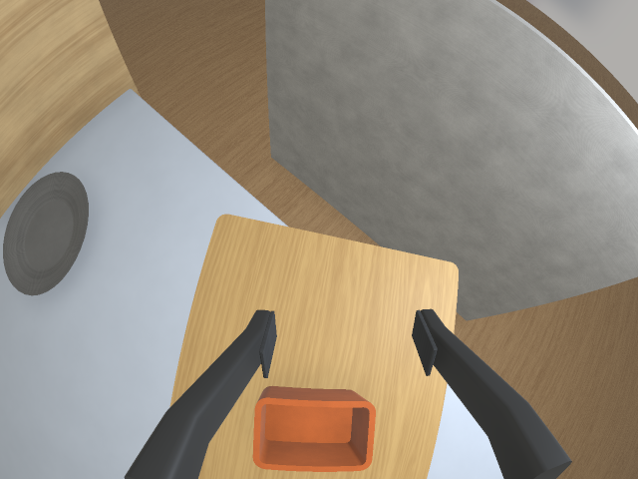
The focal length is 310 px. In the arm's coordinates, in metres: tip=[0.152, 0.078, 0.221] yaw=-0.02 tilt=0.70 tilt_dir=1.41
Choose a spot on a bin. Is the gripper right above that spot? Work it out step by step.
Bin: at (313, 430)
Going straight down, the gripper lands at: (313, 334)
Offset right in the image ≈ 0.000 m
Offset up in the image ≈ -0.112 m
Image right, in the arm's axes = (cos(yaw), sin(yaw)) = (cos(-0.02), sin(-0.02)) = (1.000, -0.020)
Image up, in the arm's axes = (-sin(yaw), cos(yaw)) = (0.020, 1.000)
Move = offset right × image right + offset up × image up = 0.000 × (1.000, -0.020) + (-0.112) × (0.020, 1.000) = (-0.002, -0.112) m
New position = tip + move = (0.152, 0.078) + (-0.002, -0.112) = (0.150, -0.034) m
Distance to move = √((-0.002)² + (-0.112)²) = 0.112 m
Lined up (within 0.02 m)? 0.112 ≥ 0.02, so no
